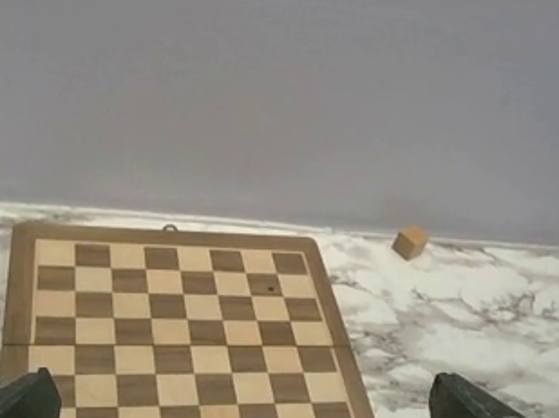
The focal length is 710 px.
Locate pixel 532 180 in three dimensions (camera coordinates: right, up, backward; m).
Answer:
(0.281, 0.031, -0.798)

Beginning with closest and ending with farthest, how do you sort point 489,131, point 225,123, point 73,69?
point 73,69
point 225,123
point 489,131

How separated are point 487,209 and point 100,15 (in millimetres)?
467

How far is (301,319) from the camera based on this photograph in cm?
62.9

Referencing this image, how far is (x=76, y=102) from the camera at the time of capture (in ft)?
2.119

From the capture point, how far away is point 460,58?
0.685 metres

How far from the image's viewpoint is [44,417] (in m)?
0.138

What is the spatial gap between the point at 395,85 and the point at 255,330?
26.9 cm

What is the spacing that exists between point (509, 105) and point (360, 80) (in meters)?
0.162

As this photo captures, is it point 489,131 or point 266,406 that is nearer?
point 266,406

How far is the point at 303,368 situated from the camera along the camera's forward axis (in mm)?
585

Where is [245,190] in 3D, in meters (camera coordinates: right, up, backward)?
(-0.035, 0.017, -0.739)

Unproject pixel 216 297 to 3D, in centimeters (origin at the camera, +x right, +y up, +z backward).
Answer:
(-5.6, -7.9, -62.5)

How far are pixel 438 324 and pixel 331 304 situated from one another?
0.409ft

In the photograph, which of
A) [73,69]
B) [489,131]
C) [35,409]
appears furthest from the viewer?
[489,131]

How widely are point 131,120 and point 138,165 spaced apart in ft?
0.168

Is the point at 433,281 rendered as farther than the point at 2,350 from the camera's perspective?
Yes

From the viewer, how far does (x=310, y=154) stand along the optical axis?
725mm

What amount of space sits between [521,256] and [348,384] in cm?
34.9

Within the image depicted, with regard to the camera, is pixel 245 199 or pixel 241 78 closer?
pixel 241 78

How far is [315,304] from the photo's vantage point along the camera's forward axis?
0.648m

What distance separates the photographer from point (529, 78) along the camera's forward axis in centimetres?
71.1

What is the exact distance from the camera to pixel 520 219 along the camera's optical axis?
83.5 cm
